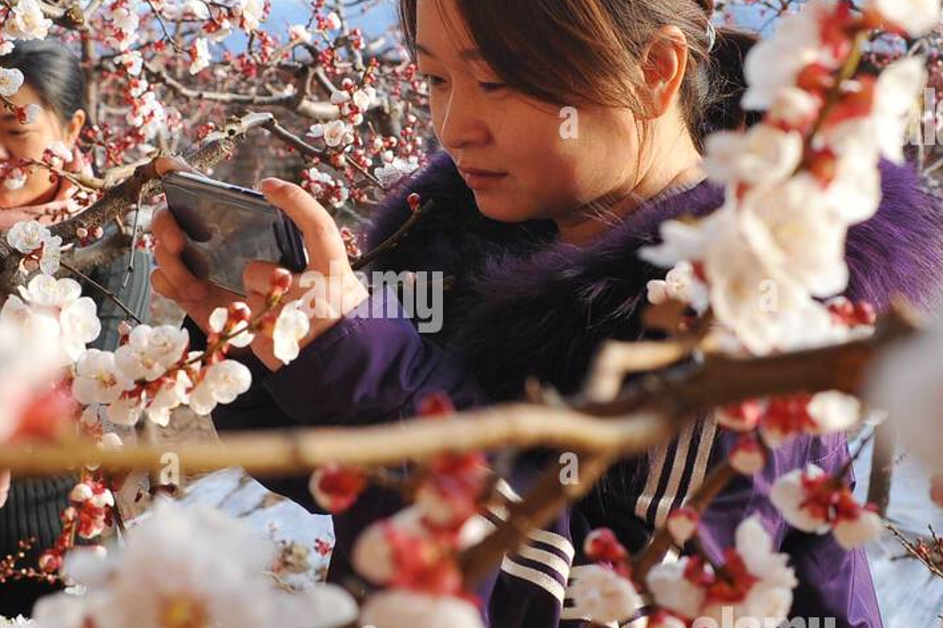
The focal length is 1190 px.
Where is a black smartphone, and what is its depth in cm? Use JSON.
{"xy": [230, 230], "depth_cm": 84.6}
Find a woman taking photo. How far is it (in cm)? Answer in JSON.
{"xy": [534, 300], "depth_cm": 82.9}
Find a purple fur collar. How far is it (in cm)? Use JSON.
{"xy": [608, 274], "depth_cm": 79.9}
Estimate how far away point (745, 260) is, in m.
0.414
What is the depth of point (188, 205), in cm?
85.8
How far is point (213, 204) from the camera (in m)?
0.840
